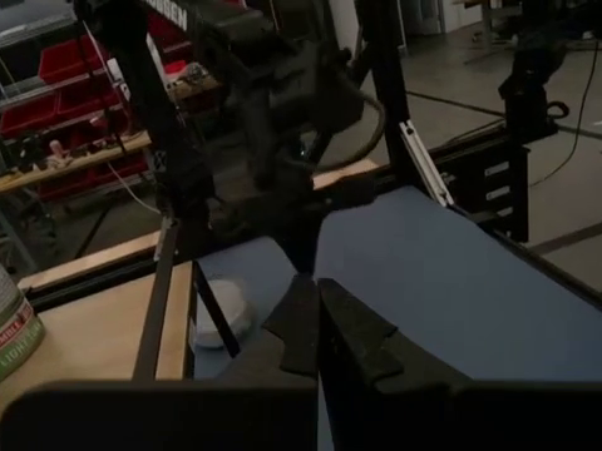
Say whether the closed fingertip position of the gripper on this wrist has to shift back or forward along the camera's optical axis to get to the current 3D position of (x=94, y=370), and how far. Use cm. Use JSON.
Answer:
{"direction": "forward", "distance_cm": 13.0}

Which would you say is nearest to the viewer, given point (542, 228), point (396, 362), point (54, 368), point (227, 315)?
point (396, 362)

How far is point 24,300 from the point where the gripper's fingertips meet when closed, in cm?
26.6

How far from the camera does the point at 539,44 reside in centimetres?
64.7

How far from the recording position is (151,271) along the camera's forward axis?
2.166ft

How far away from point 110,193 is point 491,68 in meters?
4.185

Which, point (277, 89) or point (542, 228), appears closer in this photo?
point (277, 89)

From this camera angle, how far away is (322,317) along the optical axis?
84mm

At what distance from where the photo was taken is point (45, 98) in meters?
3.526

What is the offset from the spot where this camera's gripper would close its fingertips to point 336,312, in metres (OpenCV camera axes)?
(0.001, -0.002, -0.026)

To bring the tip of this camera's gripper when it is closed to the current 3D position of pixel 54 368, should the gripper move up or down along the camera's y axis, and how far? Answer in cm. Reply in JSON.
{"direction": "down", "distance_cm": 7.2}

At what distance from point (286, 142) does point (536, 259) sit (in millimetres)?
297

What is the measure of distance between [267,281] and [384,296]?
16.7 cm

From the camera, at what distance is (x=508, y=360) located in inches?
13.54

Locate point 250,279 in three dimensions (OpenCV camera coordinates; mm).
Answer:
(-72, 76, 567)

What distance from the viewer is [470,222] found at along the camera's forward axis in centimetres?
54.2

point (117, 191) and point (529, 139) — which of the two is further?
point (117, 191)

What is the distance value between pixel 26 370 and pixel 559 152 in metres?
2.946

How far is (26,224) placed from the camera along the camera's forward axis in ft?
11.173

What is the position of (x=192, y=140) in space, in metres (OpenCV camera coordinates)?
(-0.165, -0.128, 0.612)

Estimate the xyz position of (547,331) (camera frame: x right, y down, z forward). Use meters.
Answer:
(0.215, 0.093, 0.360)

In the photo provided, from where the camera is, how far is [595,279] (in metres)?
1.535

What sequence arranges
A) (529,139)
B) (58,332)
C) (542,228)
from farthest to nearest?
(542,228) > (529,139) > (58,332)

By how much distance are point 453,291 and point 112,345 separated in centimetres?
33.6

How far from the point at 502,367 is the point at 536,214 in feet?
6.383

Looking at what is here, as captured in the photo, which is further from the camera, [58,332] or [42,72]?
[42,72]

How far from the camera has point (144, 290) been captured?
1.021 ft
